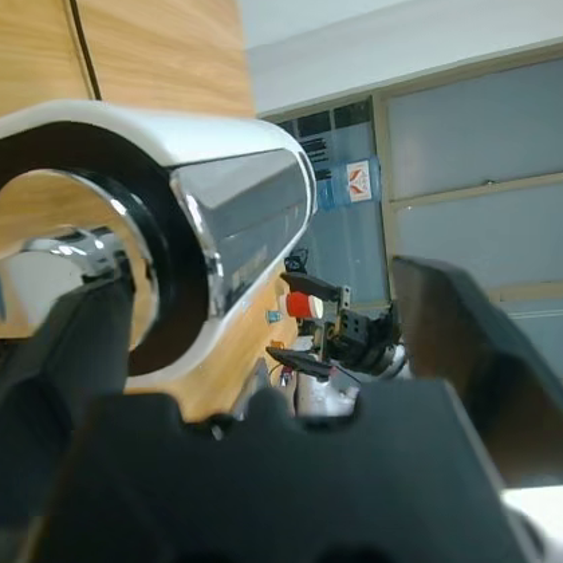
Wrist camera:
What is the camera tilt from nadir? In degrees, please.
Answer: 75 deg
